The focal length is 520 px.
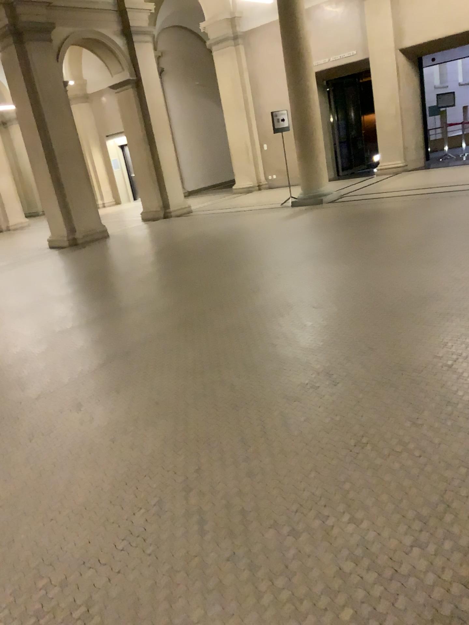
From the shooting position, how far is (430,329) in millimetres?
3334

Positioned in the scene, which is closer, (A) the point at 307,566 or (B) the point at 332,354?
(A) the point at 307,566

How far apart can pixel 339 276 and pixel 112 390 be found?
2.49 metres

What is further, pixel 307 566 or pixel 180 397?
pixel 180 397

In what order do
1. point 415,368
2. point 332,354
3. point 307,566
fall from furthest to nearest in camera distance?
point 332,354 → point 415,368 → point 307,566

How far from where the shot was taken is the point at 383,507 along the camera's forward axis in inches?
74.8

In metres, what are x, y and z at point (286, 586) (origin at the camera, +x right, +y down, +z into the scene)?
(0.17, 0.89, 1.65)

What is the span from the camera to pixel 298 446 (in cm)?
237

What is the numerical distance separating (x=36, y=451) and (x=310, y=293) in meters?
2.63

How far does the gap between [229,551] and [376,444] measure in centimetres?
82

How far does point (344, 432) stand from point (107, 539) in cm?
112

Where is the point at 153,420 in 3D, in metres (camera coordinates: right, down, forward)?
(-0.44, 0.63, 2.86)

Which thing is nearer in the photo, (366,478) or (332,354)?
(366,478)

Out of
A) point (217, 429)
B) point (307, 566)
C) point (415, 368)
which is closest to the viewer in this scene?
point (307, 566)

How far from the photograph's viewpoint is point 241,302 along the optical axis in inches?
182

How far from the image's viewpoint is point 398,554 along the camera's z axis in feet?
5.55

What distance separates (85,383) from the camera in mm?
3551

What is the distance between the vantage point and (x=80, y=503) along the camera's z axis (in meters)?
2.26

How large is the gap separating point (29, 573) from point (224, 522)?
29.0 inches

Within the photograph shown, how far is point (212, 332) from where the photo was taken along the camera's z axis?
405 centimetres

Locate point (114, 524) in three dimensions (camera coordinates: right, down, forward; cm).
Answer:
(-47, 88, 208)

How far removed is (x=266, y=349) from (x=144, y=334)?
1.23 meters

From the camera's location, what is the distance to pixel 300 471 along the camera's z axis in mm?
2197
